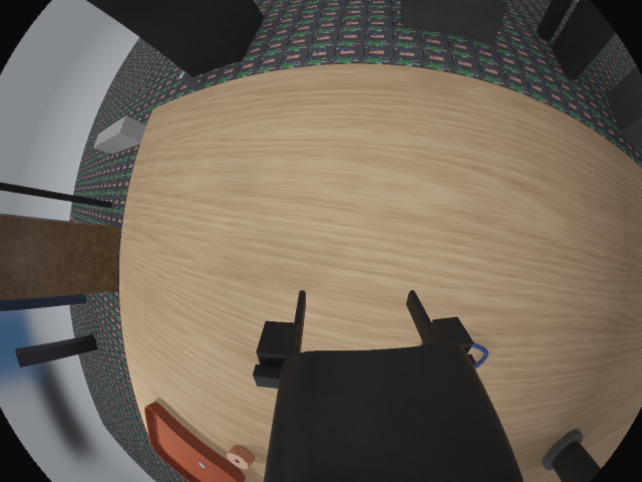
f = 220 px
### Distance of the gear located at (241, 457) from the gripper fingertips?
The gap is 13.6in.

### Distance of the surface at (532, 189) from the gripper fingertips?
The gap is 9.0in.

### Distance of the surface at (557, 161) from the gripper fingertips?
The gap is 11.6in.

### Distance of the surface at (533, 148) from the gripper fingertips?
The gap is 10.5in.

